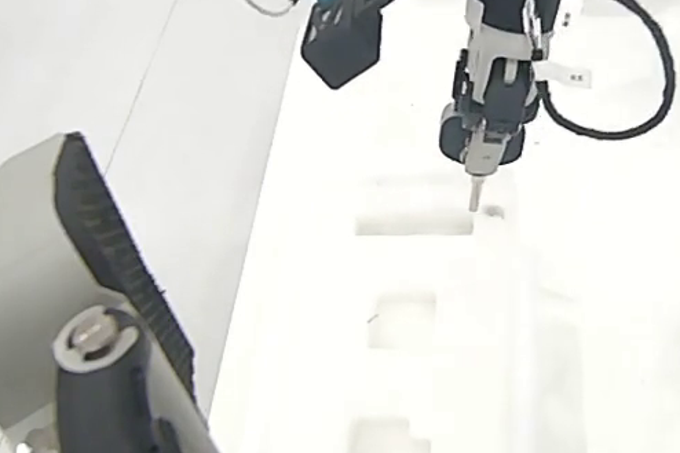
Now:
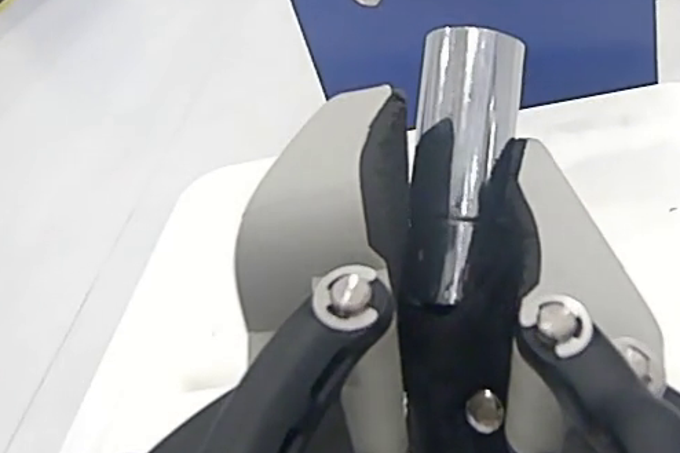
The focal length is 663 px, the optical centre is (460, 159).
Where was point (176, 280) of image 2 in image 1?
[317, 118]
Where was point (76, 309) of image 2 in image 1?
[133, 94]
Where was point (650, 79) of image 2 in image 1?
out of view
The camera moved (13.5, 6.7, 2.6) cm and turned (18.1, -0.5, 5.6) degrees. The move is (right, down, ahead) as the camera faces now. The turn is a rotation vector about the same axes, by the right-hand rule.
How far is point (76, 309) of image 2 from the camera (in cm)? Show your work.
Same point in image 1: (133, 94)
Lens distortion: too large to triangulate
Depth ≈ 150.4 cm
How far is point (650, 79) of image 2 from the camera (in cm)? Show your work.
Same point in image 1: out of view, so can't triangulate
Depth ≈ 76.6 cm
